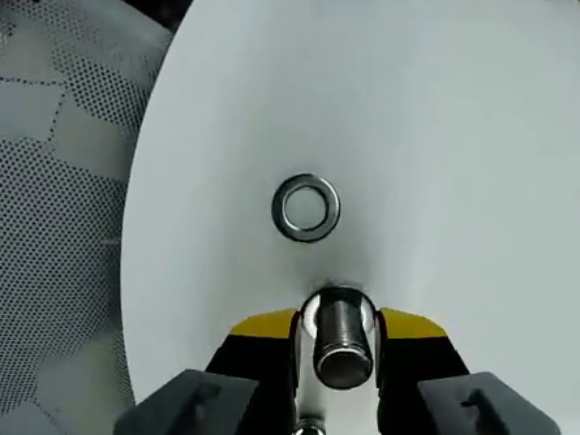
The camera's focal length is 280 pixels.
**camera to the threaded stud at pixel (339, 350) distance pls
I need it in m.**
0.078 metres

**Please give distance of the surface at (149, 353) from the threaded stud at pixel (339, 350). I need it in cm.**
15.6 centimetres

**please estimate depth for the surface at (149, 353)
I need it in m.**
0.163 metres

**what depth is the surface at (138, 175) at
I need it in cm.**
16.4 centimetres

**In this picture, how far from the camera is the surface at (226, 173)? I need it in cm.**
15.4 centimetres

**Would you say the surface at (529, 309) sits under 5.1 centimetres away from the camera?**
No

